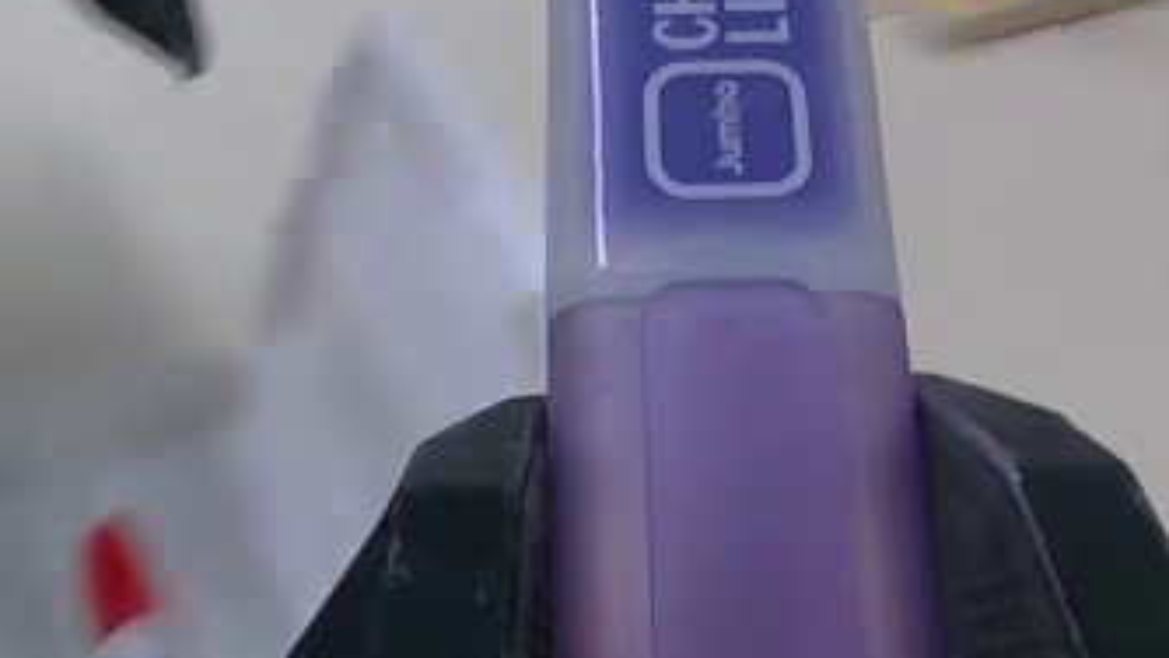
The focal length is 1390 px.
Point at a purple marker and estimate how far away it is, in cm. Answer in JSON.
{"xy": [747, 624], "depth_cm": 8.5}
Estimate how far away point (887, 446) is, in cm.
9.1
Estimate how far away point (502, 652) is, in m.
0.07
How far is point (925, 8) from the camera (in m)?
0.48
